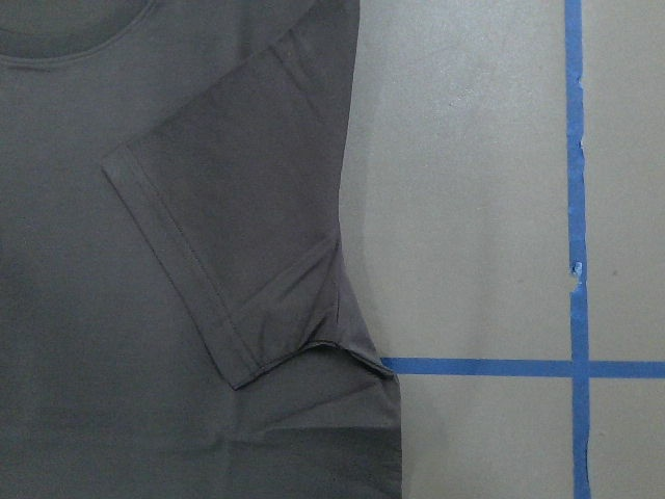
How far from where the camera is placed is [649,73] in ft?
0.96

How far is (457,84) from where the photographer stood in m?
0.30

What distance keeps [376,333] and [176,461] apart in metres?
0.15

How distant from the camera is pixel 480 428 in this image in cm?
28.9

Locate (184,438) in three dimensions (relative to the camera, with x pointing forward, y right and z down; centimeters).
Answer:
(30.4, -9.5, 12.0)

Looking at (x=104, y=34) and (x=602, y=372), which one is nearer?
(x=602, y=372)

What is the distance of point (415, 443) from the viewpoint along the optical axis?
293 mm

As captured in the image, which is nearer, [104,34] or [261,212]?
[261,212]

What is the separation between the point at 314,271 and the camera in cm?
30.0

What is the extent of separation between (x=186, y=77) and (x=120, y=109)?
0.05 m

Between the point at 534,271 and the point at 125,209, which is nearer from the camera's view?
the point at 534,271

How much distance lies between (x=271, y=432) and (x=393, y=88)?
230 mm

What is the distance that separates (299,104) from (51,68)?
17.8cm

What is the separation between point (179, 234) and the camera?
0.31 m

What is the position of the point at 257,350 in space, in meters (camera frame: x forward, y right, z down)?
(0.301, -0.048, 0.064)

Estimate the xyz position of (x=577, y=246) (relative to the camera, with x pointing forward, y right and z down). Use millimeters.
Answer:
(289, 147, -1)

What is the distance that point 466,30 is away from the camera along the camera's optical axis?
30.5 centimetres

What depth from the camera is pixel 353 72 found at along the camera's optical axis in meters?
0.31

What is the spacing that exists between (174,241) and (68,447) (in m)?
0.15

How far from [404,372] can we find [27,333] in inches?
9.81

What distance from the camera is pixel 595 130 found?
0.959 feet
